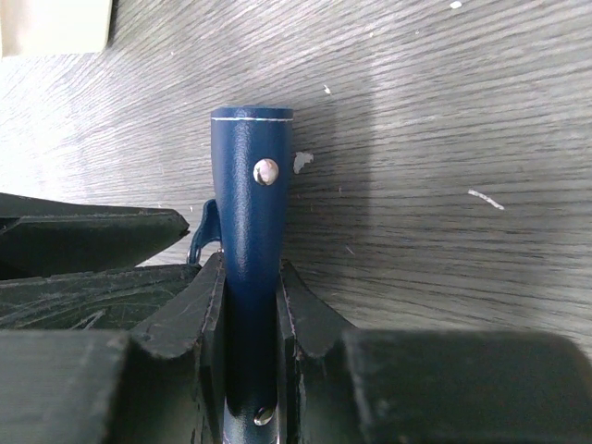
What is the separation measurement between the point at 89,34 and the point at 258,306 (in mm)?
202

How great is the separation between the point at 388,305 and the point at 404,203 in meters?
0.036

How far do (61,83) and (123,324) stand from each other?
27.1 cm

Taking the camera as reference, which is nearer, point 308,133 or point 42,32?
point 308,133

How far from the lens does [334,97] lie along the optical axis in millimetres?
136

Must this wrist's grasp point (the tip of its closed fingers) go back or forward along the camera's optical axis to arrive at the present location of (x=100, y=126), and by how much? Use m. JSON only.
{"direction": "forward", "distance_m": 0.118}

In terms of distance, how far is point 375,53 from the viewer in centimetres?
12.4

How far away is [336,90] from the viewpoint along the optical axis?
0.135m

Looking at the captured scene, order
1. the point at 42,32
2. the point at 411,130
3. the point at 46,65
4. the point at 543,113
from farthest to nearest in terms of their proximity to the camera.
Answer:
the point at 46,65 → the point at 42,32 → the point at 411,130 → the point at 543,113

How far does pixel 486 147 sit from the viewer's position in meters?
0.109

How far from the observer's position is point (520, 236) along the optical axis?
108 millimetres

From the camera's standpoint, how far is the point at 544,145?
10.0cm

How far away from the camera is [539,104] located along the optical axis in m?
0.099

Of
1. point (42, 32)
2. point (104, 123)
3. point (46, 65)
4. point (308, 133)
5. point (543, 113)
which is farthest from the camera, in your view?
point (46, 65)

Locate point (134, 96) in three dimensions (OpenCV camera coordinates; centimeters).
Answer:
(-9.5, -7.4, 22.7)

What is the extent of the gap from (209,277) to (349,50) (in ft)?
0.275

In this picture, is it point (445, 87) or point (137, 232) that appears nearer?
point (445, 87)

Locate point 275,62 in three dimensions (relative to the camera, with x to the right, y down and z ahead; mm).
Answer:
(-8, -60, 151)

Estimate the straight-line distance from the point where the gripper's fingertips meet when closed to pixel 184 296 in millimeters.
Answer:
49

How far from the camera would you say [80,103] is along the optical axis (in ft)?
0.927

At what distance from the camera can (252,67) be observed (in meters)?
0.159

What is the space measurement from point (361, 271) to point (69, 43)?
0.668 ft

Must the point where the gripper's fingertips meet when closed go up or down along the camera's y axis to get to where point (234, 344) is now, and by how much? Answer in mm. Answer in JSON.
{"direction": "down", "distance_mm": 18}

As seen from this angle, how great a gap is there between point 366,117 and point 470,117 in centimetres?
3.2

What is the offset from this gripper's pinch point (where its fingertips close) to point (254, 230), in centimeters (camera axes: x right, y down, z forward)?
(0.6, -1.5, -4.6)

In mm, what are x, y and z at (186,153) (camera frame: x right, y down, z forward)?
(-57, -35, 202)

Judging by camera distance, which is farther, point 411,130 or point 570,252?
point 411,130
